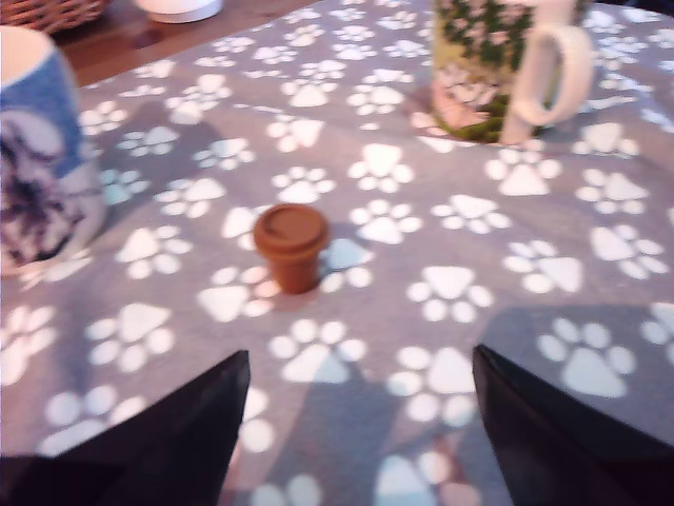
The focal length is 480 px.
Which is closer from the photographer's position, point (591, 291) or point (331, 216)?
point (591, 291)

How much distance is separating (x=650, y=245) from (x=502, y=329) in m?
0.085

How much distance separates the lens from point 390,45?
1.202 feet

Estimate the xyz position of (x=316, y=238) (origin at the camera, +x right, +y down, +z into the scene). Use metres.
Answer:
(-0.007, -0.005, 0.176)

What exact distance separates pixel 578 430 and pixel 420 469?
0.072m

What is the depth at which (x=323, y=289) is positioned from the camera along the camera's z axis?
0.646ft

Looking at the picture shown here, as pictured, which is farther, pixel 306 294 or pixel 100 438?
pixel 306 294

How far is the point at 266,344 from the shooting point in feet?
0.587

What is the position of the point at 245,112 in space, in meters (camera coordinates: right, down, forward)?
(-0.052, -0.082, 0.278)

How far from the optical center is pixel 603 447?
0.080 meters

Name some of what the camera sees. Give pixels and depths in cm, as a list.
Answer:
- capsule (290, 247): 17.2 cm

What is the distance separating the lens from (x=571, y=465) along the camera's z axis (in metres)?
0.084

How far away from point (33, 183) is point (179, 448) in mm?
142

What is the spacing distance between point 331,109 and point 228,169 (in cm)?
8.2

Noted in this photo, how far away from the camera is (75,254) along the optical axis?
21.3 centimetres

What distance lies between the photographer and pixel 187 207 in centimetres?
23.4

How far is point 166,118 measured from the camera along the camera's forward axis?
28.8 cm

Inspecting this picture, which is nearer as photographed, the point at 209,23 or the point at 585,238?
the point at 585,238
